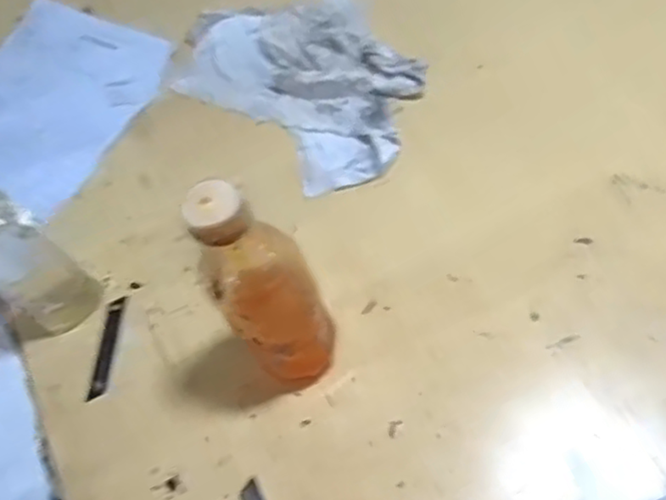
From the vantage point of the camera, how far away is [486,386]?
0.545 meters

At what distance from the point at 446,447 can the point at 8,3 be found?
0.751 metres

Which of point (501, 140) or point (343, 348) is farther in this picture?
point (501, 140)

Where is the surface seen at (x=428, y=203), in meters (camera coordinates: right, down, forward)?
(0.095, -0.045, 0.664)

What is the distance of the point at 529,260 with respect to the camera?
1.984ft

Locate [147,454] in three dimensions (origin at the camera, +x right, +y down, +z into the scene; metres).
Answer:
(-0.149, 0.170, 0.575)

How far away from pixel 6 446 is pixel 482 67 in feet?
1.932

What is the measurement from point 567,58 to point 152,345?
52.7 cm

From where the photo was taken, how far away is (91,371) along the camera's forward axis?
2.056ft

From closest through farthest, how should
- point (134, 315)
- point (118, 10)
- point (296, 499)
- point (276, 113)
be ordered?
1. point (296, 499)
2. point (134, 315)
3. point (276, 113)
4. point (118, 10)

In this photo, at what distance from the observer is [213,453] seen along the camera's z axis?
562 mm

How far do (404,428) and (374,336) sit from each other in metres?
0.089

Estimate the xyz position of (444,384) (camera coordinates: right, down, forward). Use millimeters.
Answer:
(94, 113, 552)

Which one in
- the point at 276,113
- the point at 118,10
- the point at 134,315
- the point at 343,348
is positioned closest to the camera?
the point at 343,348

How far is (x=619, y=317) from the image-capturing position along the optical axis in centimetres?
55.2

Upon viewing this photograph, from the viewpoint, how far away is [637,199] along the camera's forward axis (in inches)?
24.35

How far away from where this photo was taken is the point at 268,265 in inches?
18.38

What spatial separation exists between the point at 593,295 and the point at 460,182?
0.590ft

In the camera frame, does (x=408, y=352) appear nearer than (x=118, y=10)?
Yes

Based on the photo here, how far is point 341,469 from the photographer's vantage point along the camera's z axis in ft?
1.733

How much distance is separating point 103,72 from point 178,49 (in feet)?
0.280

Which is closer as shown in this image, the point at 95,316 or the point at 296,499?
the point at 296,499

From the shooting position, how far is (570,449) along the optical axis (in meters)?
0.502
